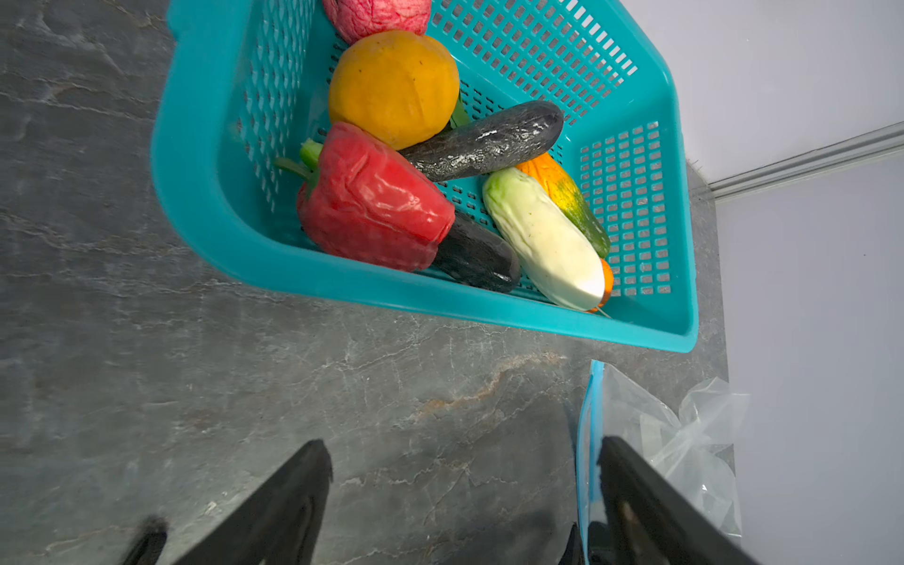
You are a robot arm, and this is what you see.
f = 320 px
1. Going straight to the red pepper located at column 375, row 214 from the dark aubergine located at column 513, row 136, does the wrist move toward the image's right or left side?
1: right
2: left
2
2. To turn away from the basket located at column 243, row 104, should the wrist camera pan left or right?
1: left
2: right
2
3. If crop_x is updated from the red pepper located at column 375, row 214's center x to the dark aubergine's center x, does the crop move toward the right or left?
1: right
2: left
1
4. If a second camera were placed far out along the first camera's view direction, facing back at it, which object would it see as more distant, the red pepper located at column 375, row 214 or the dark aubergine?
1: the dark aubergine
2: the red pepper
2
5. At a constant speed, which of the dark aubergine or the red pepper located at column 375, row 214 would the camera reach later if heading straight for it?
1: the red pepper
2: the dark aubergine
2
